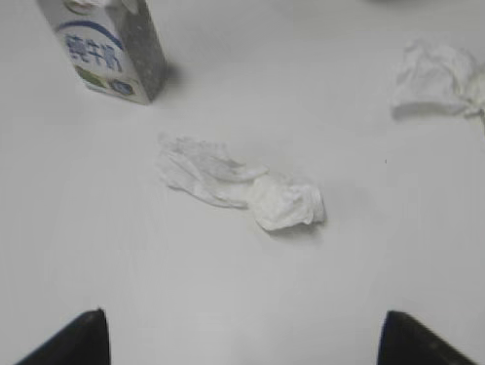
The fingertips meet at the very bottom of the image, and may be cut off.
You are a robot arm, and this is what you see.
- how far left or right do the fingers have to go to be in line with the paper at [199, 168]
- 2.8 cm left, roughly.
- depth of the paper at [199, 168]
- The depth is 34.1 cm.
